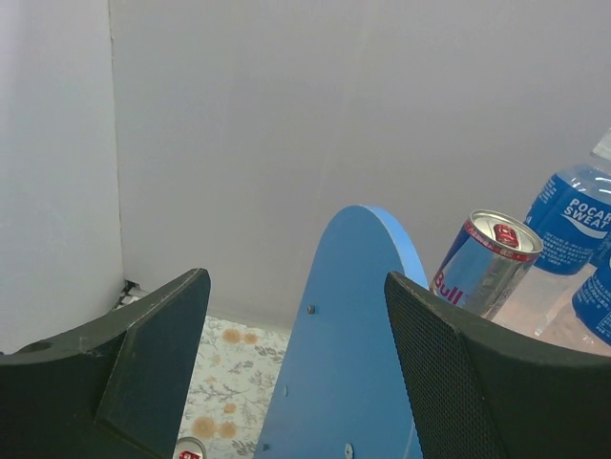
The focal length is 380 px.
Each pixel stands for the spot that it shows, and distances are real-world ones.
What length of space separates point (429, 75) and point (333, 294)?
16.71 inches

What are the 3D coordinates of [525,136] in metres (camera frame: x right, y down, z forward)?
(0.369, -0.157, 0.601)

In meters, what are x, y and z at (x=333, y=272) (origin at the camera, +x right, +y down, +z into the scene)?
(0.030, 0.033, 0.314)

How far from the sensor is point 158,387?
100 mm

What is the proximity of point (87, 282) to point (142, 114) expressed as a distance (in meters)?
0.330

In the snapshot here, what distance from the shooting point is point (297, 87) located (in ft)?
1.957

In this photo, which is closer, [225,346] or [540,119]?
[540,119]

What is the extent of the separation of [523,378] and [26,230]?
598mm

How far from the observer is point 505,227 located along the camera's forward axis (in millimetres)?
265

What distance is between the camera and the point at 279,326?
33.64 inches

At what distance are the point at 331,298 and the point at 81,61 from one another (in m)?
0.495

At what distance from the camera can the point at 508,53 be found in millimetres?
543

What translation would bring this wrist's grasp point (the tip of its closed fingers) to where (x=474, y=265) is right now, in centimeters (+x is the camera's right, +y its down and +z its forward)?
(12.4, 0.4, 10.9)

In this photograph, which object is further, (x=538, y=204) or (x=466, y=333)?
(x=538, y=204)

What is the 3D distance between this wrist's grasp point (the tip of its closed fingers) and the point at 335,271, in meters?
0.164

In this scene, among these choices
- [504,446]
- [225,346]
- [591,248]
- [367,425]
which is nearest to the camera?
[504,446]

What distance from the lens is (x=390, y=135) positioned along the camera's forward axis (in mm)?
621

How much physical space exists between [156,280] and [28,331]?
31.1 cm

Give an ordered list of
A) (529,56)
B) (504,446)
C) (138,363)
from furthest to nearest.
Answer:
(529,56), (138,363), (504,446)

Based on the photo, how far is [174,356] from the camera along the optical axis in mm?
112

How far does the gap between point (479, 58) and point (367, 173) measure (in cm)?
24.0

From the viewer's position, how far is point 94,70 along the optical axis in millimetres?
556

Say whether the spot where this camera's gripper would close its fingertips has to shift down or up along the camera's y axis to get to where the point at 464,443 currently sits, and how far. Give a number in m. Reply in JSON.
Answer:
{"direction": "down", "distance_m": 0.027}

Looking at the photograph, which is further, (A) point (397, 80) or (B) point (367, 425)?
(A) point (397, 80)

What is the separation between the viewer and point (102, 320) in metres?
0.092

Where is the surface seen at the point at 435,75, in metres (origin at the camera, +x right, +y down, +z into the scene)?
(0.210, -0.240, 0.567)

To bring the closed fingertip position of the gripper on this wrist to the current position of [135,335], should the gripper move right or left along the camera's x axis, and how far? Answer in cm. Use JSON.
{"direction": "left", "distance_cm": 3.6}
